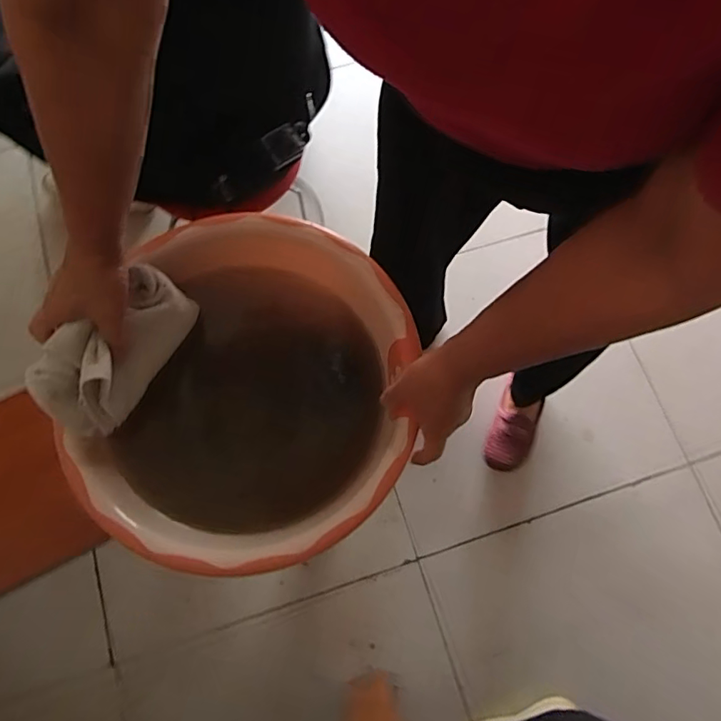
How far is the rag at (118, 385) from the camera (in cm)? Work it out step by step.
Edge pixels: (164, 274), (54, 421)
True size ≈ 18.0 cm
Apparent size = sqrt((164 - 54)^2 + (421 - 274)^2) = 184 px
Focal length ≈ 510 px
Distance from the camera = focal length * true size / apparent size = 510 * 18.0 / 184 = 49.9 cm
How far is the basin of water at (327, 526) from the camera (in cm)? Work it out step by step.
Edge pixels: (53, 429), (416, 429)
True size ≈ 39.3 cm
Apparent size = 416 - 53 = 363 px
Distance from the camera = focal length * true size / apparent size = 510 * 39.3 / 363 = 55.2 cm
